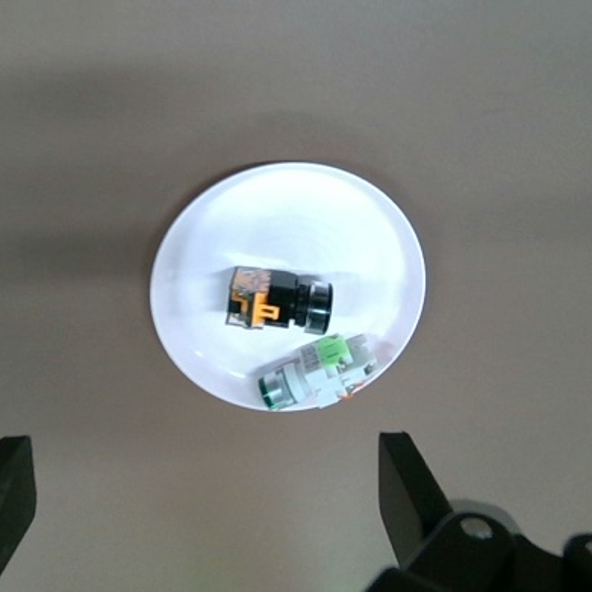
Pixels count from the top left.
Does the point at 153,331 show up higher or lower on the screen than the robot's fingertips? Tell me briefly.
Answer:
The point at 153,331 is higher in the image.
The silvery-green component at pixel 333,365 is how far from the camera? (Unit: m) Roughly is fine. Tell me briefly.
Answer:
Depth: 0.40 meters.
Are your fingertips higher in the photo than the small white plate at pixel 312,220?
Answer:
No.
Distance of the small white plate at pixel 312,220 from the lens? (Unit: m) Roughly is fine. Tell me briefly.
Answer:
It's 0.39 meters away.
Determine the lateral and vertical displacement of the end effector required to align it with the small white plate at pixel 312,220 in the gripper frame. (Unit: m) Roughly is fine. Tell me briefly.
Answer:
0.06 meters to the right and 0.04 meters up, roughly.
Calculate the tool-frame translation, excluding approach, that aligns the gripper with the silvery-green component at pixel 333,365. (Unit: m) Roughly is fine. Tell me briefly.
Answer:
It's 0.07 meters to the right and 0.06 meters down.
